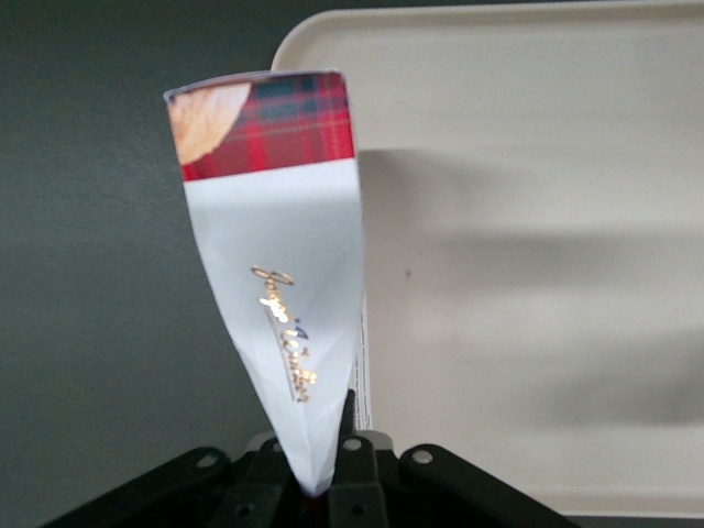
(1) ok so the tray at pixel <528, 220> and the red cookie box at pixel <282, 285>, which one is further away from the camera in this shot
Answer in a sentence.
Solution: In this photo, of the tray at pixel <528, 220> and the red cookie box at pixel <282, 285>, the more distant one is the tray.
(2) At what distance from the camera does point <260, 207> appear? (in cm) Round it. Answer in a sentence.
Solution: Point <260, 207> appears at a camera distance of 10cm.
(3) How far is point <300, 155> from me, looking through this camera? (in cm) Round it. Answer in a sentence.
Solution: Relative to the camera, point <300, 155> sits at a depth of 10cm.
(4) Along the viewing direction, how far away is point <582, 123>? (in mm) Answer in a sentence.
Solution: From the viewpoint of this photo, point <582, 123> is 210mm away.
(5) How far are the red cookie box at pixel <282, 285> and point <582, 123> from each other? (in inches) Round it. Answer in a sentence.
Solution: The distance from the red cookie box at pixel <282, 285> to point <582, 123> is 7in.
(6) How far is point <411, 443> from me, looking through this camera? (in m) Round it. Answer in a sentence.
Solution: The z-distance from the camera to point <411, 443> is 0.24m.
